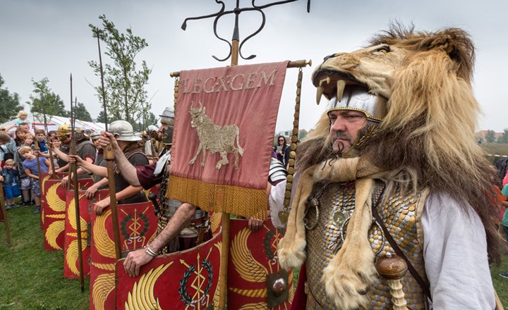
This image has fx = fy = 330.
Looking through the camera, point (221, 172) is about 1.49 metres away.
Along the camera's viewing axis, the roman helmet seen at (362, 106) is 1.17 metres out.
From the spear shaft seen at (109, 165) to point (70, 259) it is 1.72 metres.
By my estimate, point (179, 132) is 1.66 metres from the camera.
The lion mane sits 1.09 metres from the camera.
The real-world distance between the red shield seen at (73, 234) and the roman helmet seen at (362, 106) is approximately 2.75 metres.
The distance from the camera to the red shield seen at (73, 234) minus the distance to the pink banner cloth seen at (226, 123) comes out to 1.39 metres.
